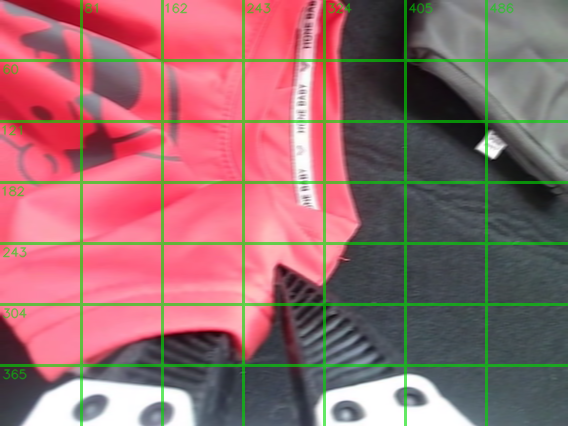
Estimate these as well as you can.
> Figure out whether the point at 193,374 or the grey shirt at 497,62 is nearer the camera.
The point at 193,374.
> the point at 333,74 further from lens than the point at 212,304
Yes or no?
Yes.
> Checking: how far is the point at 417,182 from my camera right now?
0.244 m.
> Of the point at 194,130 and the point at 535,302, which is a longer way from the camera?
The point at 535,302.
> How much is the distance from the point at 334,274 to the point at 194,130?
0.114 m.
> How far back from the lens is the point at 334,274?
0.233 m.
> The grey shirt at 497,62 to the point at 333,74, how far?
0.095 m.
